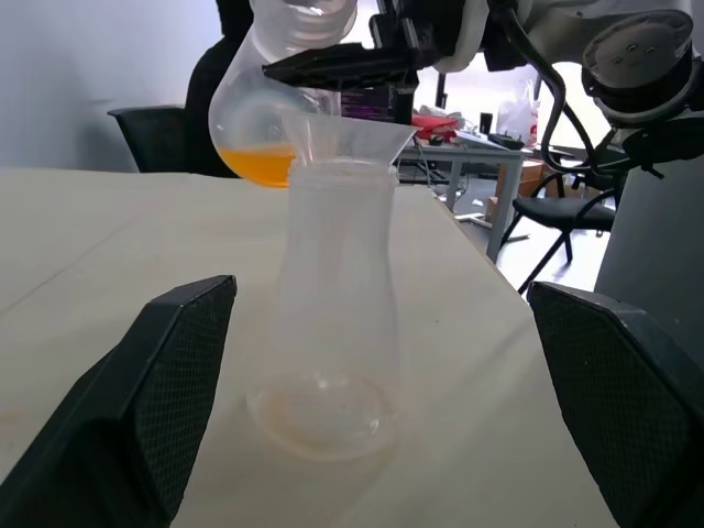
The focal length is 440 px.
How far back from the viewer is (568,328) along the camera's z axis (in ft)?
0.272

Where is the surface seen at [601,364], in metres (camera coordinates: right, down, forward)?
(0.042, 0.017, 0.073)

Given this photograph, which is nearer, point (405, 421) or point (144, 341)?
point (144, 341)

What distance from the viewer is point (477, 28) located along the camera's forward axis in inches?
9.22

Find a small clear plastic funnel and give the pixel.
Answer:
(352, 142)

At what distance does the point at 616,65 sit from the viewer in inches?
10.81

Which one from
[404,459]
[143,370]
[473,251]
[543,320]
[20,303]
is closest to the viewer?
[143,370]

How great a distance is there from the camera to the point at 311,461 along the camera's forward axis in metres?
0.205

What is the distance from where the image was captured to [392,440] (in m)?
0.223

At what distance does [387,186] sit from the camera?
0.176 metres

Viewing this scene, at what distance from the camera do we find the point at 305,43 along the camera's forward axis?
9.50 inches

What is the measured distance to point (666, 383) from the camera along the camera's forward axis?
0.060 m

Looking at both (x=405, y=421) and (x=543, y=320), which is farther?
(x=405, y=421)

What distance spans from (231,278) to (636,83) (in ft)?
0.993

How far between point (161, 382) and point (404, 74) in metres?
0.220

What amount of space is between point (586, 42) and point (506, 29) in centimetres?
6.6

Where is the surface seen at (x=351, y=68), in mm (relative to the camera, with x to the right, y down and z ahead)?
(0, -104, 231)

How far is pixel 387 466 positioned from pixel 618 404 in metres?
0.160
